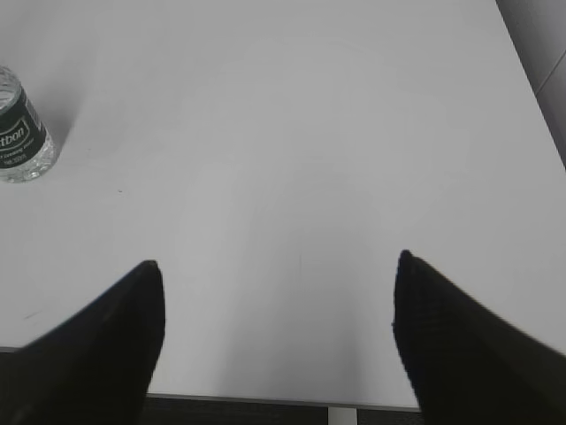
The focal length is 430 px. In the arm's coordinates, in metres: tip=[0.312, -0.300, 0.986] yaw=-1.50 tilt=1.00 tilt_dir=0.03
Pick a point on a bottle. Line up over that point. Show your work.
Bottle: at (28, 150)
Where the gripper would land: (254, 402)
Error right in the image ~ -0.191 m
Error up in the image ~ 0.188 m
Image right, in the arm's axes = (cos(yaw), sin(yaw)) = (cos(-1.50), sin(-1.50)) = (0.071, -0.997)
Image up, in the arm's axes = (-sin(yaw), cos(yaw)) = (0.997, 0.071)
Move = error right * image right + error up * image up = -0.191 * (0.071, -0.997) + 0.188 * (0.997, 0.071) = (0.174, 0.204) m
Target = tip + move = (0.312, -0.300) + (0.174, 0.204) = (0.486, -0.096) m
Length of the move = sqrt(0.174**2 + 0.204**2) = 0.268 m
Lined up before the move (within 0.02 m)? 0.268 >= 0.02, so no
